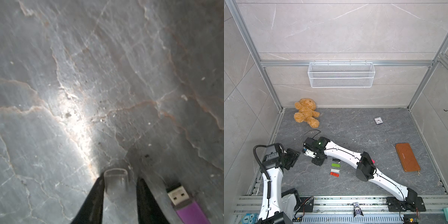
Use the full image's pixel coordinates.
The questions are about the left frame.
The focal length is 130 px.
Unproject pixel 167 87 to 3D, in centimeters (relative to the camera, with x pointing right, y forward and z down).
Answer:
(3.4, 7.5, -1.4)

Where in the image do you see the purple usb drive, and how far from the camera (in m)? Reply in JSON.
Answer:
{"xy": [189, 211], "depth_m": 0.086}

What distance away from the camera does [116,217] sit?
0.10 meters

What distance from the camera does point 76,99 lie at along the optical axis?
3.26 inches

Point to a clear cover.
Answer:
[116, 176]

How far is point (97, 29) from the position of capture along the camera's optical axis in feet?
0.23

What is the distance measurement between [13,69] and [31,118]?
0.100ft

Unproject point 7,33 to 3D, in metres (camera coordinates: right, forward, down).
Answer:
(-0.059, 0.078, -0.042)

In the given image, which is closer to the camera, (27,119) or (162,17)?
(162,17)

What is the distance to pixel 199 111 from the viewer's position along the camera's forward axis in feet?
0.25

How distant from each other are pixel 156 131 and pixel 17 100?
0.09 meters

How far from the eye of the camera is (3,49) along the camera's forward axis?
80mm

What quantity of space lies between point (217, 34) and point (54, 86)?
0.10m

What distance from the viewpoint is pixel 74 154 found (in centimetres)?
9.3

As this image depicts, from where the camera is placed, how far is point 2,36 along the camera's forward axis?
7.8 cm

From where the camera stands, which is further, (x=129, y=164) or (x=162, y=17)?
(x=129, y=164)

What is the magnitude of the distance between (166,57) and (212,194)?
0.10 m

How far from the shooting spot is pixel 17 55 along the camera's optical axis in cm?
8.0
